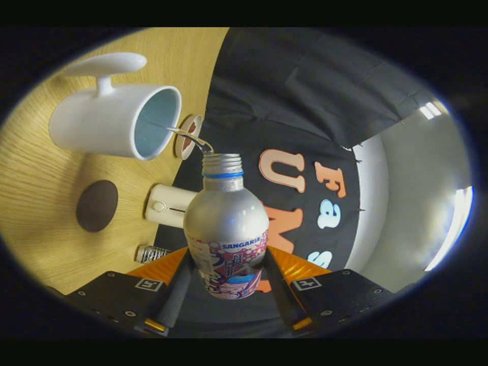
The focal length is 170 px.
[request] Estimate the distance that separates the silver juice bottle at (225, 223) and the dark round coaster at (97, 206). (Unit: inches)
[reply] 8.7 inches
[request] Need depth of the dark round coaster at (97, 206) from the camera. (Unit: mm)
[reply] 175 millimetres
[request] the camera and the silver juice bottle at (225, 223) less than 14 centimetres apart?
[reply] yes
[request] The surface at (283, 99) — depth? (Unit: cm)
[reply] 84.5 centimetres
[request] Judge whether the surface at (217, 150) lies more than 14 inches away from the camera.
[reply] yes
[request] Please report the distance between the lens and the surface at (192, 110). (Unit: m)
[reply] 0.535 metres
